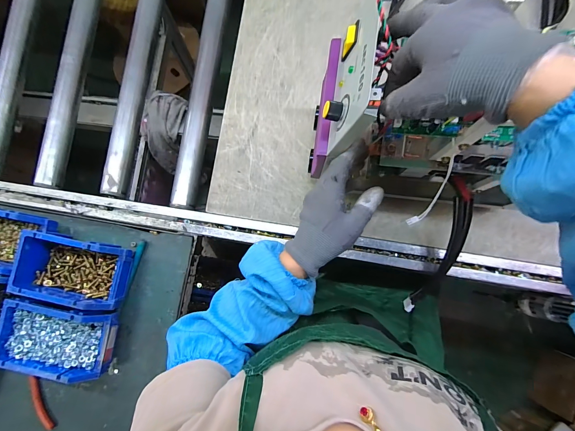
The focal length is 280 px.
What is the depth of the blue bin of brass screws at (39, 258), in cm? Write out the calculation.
Edge pixels: (13, 261), (127, 284)
Real size ≈ 19.1 cm
Size in pixels = √((127 − 13)² + (284 − 261)²) = 116 px
Distance from the camera = focal length × real size / size in pixels = 280 × 19.1 / 116 = 46.1 cm
